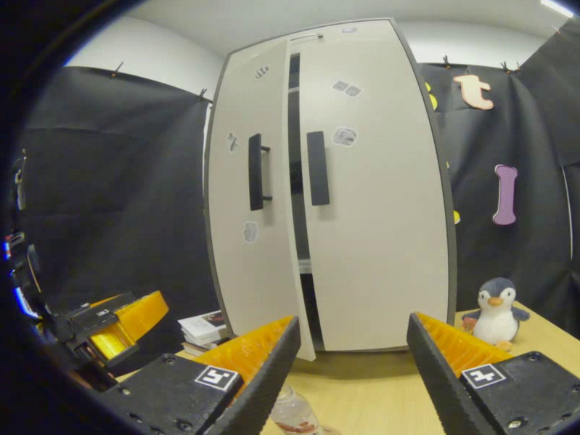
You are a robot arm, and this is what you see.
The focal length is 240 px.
**Is the point at <299, 297> less than 50 cm out from the lens? Write 1 for yes and 0 for no.**
1

**Which would the camera see as farther away: the point at <430, 374> or the point at <202, 229>?**
the point at <202, 229>

**For this image, is the point at <191, 301> less than 70 cm away from the camera? Write 1 for yes and 0 for no.**
0

